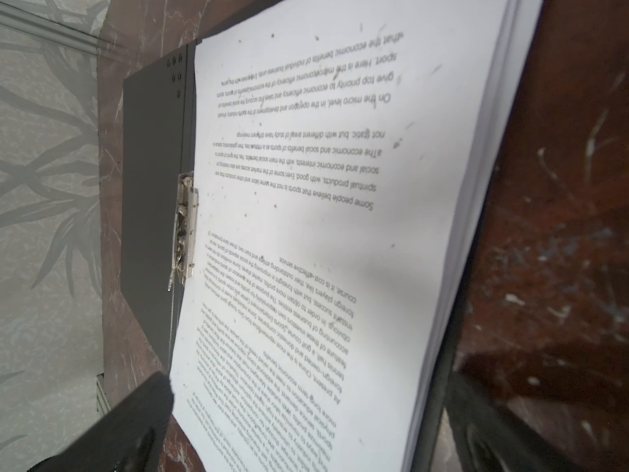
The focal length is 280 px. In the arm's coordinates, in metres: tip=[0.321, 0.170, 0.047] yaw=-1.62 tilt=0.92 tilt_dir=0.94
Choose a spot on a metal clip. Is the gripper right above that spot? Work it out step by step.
Metal clip: pixel (185, 218)
Where the gripper would land: (360, 354)
Error right in the image: about -0.187 m
Error up in the image: about 0.053 m
Image right, in the arm's axes = (cos(yaw), sin(yaw)) = (cos(-1.62), sin(-1.62)) = (-0.049, -0.999)
Image up, in the arm's axes = (-sin(yaw), cos(yaw)) = (0.999, -0.049)
Move = error right * image right + error up * image up = -0.187 * (-0.049, -0.999) + 0.053 * (0.999, -0.049) = (0.062, 0.184) m
New position = tip + move = (0.321, 0.170) + (0.062, 0.184) = (0.383, 0.354) m
Length of the move = sqrt(0.062^2 + 0.184^2) = 0.194 m
Lined up (within 0.02 m)? 0.194 >= 0.02, so no
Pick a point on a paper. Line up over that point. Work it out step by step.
Paper: pixel (329, 178)
Where the gripper would land: (360, 354)
Error right in the image: about -0.017 m
Error up in the image: about 0.069 m
Image right, in the arm's axes = (cos(yaw), sin(yaw)) = (cos(-1.62), sin(-1.62)) = (-0.049, -0.999)
Image up, in the arm's axes = (-sin(yaw), cos(yaw)) = (0.999, -0.049)
Move = error right * image right + error up * image up = -0.017 * (-0.049, -0.999) + 0.069 * (0.999, -0.049) = (0.070, 0.014) m
New position = tip + move = (0.321, 0.170) + (0.070, 0.014) = (0.391, 0.184) m
Length of the move = sqrt(0.070^2 + 0.014^2) = 0.071 m
Lined up to begin with (within 0.02 m)? 0.071 >= 0.02, so no
